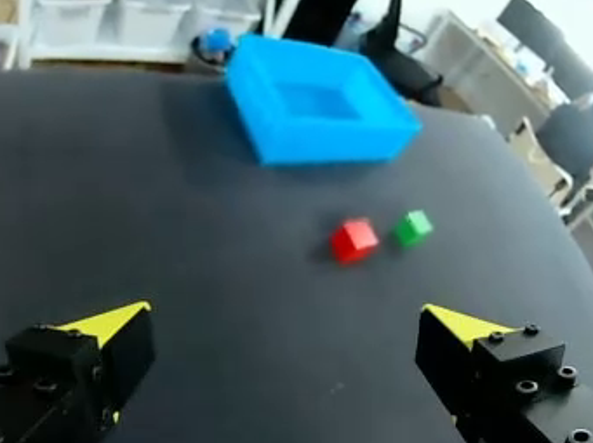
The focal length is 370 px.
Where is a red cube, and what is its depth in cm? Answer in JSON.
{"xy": [357, 240], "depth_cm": 35.1}
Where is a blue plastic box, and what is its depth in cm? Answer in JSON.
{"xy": [317, 105], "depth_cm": 53.3}
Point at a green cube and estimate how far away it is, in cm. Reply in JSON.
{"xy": [411, 231], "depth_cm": 40.6}
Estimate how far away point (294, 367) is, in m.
0.267
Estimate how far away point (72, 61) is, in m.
1.333
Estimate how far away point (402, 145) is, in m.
0.493
